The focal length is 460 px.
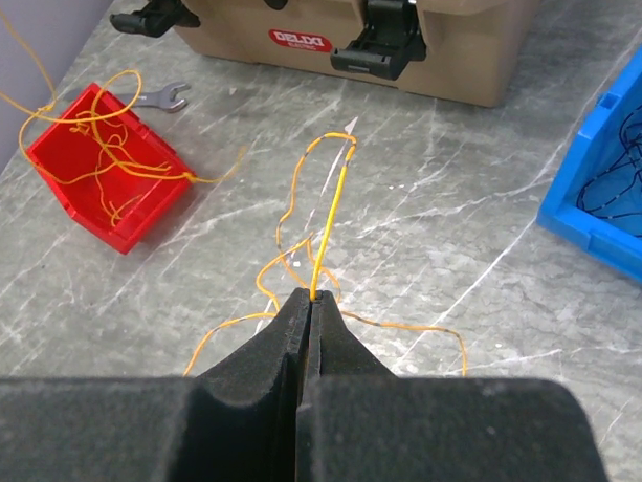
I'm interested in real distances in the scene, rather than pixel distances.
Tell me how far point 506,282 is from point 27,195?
0.631 meters

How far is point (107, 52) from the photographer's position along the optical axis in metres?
0.696

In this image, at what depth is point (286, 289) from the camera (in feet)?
1.493

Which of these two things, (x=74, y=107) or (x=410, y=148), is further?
(x=74, y=107)

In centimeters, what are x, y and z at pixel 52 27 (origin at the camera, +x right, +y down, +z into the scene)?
(-42.5, -33.8, 72.1)

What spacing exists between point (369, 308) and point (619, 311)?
20.3cm

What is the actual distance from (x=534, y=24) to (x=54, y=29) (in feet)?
2.311

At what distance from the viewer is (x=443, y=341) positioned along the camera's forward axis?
38.9 cm

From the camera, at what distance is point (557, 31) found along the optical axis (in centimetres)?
45.6

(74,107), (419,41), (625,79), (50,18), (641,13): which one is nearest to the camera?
(625,79)

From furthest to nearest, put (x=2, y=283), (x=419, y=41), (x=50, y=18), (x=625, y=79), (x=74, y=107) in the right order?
(x=50, y=18)
(x=2, y=283)
(x=74, y=107)
(x=419, y=41)
(x=625, y=79)

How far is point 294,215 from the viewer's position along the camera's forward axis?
1.584ft

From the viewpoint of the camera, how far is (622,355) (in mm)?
341

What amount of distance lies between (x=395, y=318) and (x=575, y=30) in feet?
1.124

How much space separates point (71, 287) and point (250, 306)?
0.247 metres

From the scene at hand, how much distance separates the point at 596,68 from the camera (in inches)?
16.88

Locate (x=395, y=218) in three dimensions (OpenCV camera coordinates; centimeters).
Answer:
(7.3, -2.2, 44.3)

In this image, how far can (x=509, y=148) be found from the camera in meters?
0.430

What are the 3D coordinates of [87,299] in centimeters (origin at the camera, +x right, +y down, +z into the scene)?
(-27.4, 6.8, 53.7)

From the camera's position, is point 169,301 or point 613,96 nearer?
point 613,96

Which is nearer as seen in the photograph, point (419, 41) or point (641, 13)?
point (419, 41)

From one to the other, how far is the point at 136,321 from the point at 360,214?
0.272m

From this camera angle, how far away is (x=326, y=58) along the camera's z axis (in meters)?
0.490
